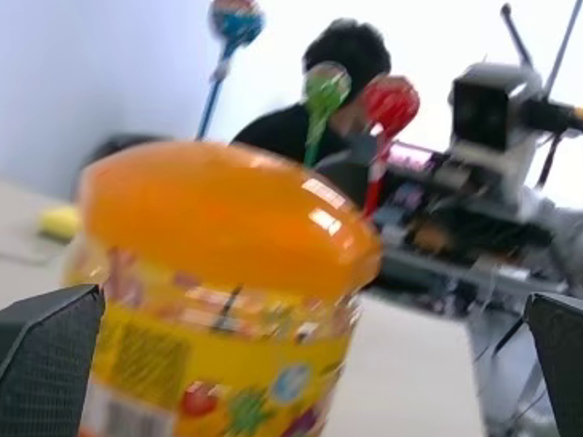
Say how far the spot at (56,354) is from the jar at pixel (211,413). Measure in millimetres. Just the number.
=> 178
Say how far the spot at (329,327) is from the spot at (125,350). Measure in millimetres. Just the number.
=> 83
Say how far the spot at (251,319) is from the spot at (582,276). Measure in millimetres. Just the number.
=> 264
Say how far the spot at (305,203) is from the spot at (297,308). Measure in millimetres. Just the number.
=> 43
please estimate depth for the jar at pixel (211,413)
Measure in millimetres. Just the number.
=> 246
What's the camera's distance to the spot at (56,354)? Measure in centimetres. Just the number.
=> 7.9
